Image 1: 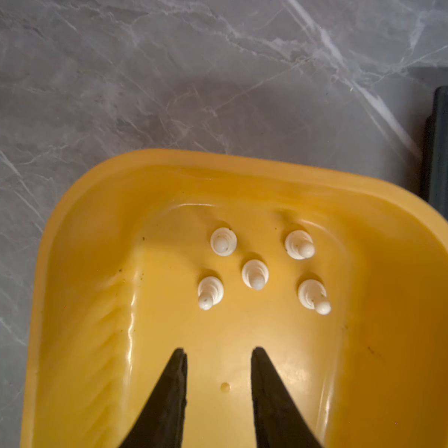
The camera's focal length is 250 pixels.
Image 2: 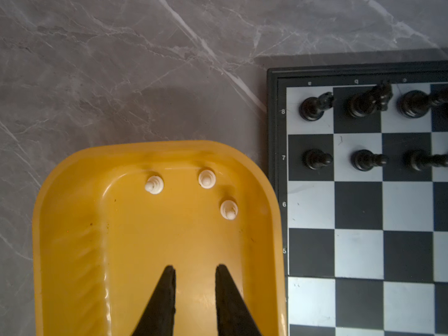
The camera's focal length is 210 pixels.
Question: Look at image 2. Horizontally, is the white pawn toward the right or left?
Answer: left

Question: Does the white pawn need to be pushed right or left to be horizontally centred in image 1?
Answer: left

